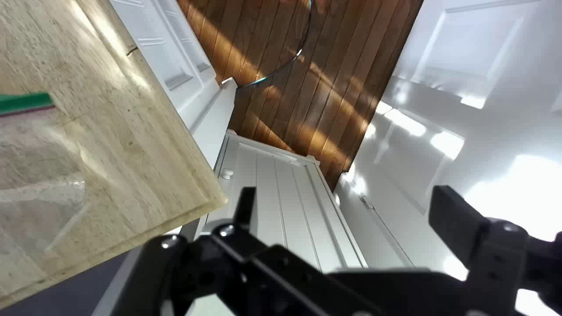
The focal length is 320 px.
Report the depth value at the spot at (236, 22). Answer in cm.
roughly 117.2 cm
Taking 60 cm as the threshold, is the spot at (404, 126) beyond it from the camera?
yes
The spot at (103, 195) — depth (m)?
roughly 0.362 m
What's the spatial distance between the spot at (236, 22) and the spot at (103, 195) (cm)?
roughly 97.5 cm
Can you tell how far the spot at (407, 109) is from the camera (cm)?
roughly 110.6 cm
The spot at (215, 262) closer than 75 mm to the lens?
no
